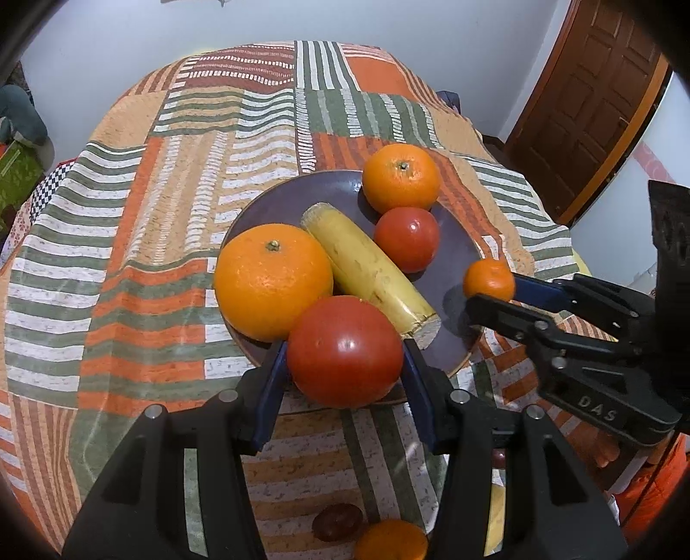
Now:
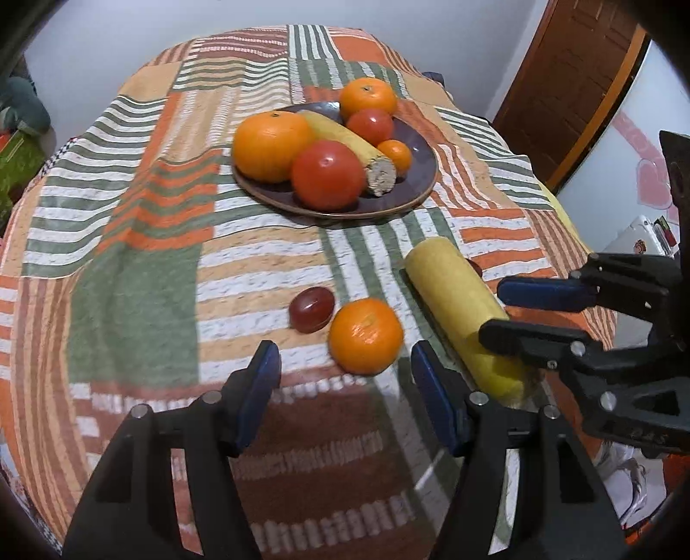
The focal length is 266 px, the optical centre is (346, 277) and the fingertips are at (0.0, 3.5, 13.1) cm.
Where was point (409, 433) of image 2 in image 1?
out of view
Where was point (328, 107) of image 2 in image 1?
[347, 187]
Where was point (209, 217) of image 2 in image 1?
[199, 386]
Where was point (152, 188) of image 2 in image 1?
[124, 319]
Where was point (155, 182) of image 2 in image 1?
[125, 307]
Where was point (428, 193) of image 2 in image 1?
[476, 344]
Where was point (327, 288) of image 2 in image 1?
[354, 503]
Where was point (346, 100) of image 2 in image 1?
[373, 181]
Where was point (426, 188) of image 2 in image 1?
[475, 338]
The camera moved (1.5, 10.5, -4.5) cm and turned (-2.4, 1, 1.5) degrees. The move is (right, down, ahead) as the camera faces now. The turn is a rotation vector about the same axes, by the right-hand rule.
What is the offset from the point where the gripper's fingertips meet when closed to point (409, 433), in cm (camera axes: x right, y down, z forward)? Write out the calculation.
Same point in image 1: out of view, so can't triangulate
Depth by eye ≈ 11.1 cm
Right of the camera ≈ 3.1 cm
Down from the camera ≈ 7.6 cm
Offset = (right, down, depth) − fingertips = (3.1, 7.6, 11.1) − (0.0, 3.5, 13.1) = (3.1, 4.1, -2.0) cm
Between the fingers? no
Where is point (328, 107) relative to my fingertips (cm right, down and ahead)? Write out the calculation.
Same point in image 1: (347, 187)
Lens distortion: too large to triangulate
Depth by eye ≈ 26.0 cm
Right of the camera ≈ -2.0 cm
Down from the camera ≈ -19.6 cm
Offset = (right, down, depth) − fingertips = (-2.0, -19.6, 26.0) − (0.0, 3.5, 13.1) = (-2.0, -23.1, 12.9) cm
Between the fingers? no
